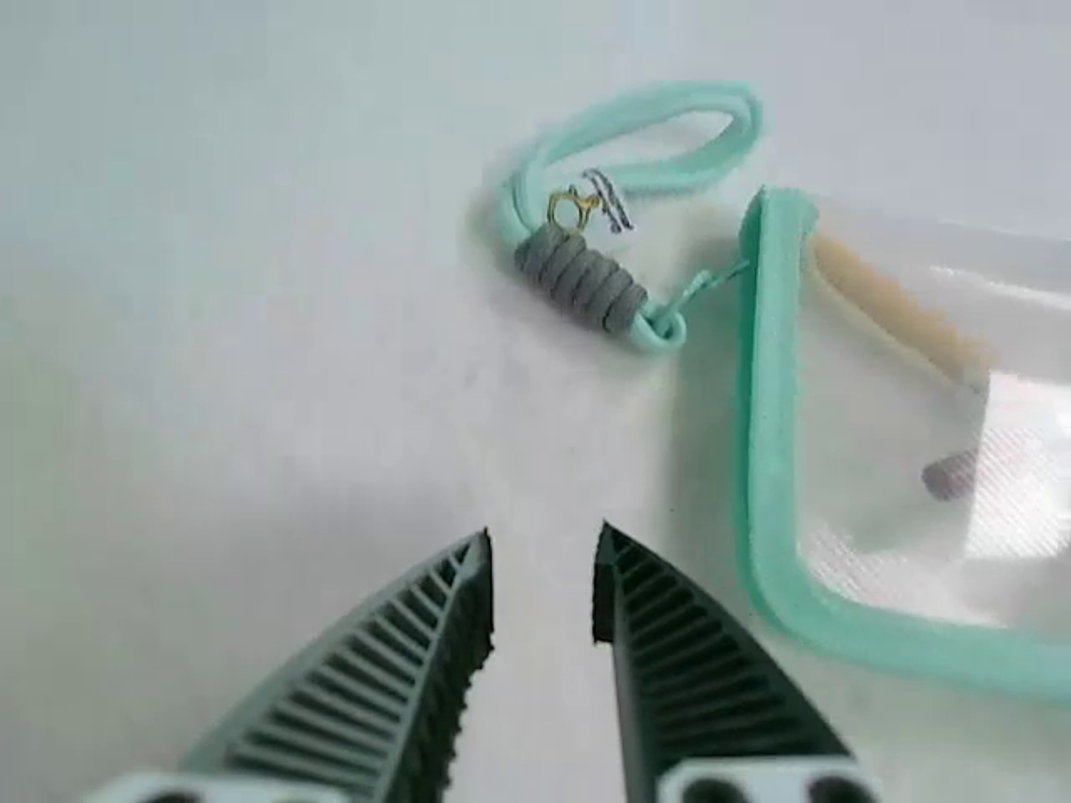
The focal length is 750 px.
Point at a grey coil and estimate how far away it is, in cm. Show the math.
Position in the image: (581, 280)
Edges: (528, 239), (633, 318)
Apparent size = sqrt((633 - 528)^2 + (318 - 239)^2) = 131 px
Real size ≈ 4.1 cm
Distance = focal length * real size / apparent size = 750 * 4.1 / 131 = 23.5 cm
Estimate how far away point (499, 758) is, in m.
0.18
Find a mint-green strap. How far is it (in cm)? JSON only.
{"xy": [656, 330], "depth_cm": 23.3}
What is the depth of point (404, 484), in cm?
21.4
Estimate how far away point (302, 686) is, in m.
0.09
